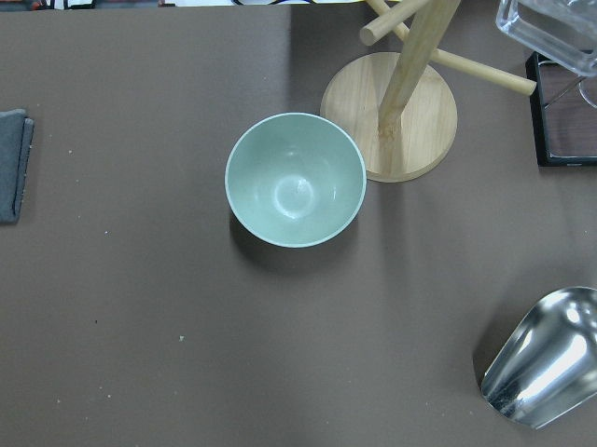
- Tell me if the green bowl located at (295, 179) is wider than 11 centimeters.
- Yes
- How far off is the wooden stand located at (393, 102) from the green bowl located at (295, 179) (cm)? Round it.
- 13 centimeters
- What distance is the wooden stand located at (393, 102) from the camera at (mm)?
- 423 millimeters
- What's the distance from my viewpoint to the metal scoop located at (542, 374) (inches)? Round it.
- 16 inches
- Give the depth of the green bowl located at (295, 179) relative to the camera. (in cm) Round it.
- 46 centimeters
